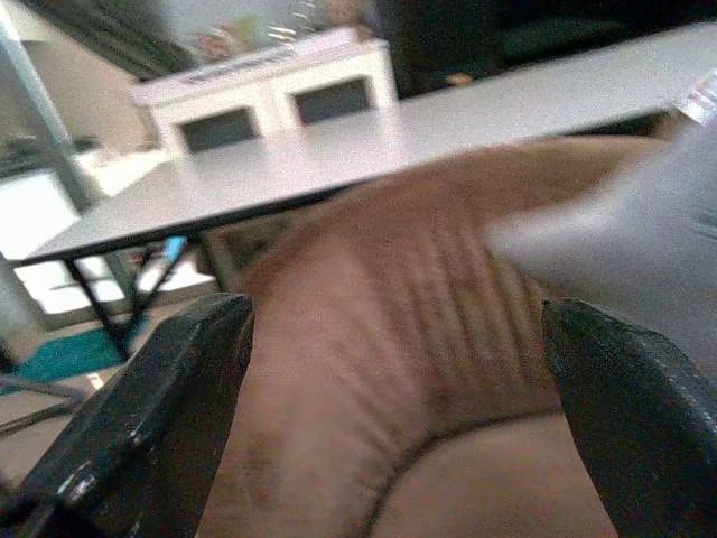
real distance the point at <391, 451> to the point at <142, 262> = 67.0 centimeters
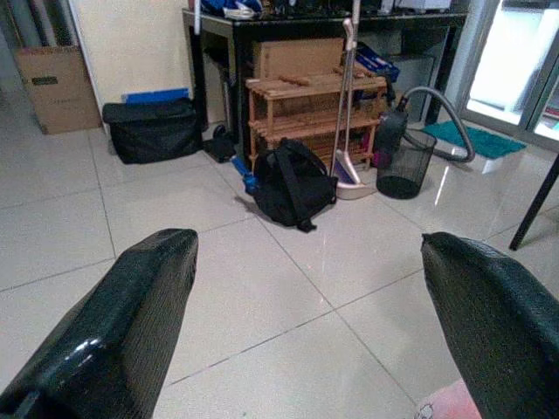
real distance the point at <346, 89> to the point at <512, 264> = 146.8 centimeters
